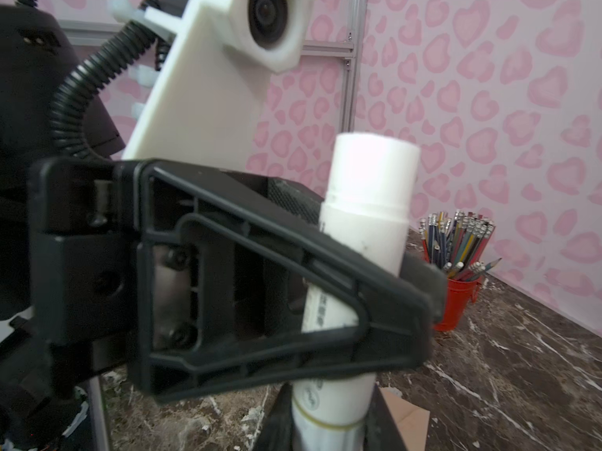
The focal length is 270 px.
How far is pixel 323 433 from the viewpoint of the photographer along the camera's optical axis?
0.07m

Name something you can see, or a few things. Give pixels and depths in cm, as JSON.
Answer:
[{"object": "white cylindrical plastic glue stick", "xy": [367, 201], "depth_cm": 6.5}]

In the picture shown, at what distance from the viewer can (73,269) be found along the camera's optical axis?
2.93 inches

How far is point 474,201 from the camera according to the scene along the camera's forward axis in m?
0.60

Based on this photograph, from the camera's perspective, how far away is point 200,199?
7.4 cm

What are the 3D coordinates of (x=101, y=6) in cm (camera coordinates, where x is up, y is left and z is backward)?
(33.2, 31.8, -46.1)

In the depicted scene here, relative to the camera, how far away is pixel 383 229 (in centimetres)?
6.5

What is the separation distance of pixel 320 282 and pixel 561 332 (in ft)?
2.11

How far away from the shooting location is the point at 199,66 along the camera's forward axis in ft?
0.32

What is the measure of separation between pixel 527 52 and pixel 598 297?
457 millimetres

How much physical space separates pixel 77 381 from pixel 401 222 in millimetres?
102

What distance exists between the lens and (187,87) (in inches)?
3.89

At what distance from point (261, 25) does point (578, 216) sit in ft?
2.12

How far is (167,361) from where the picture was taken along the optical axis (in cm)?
7.8

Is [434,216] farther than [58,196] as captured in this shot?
Yes

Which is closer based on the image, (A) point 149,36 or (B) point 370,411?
(B) point 370,411

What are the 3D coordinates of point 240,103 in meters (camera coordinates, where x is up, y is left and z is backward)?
(0.048, 0.025, -0.114)
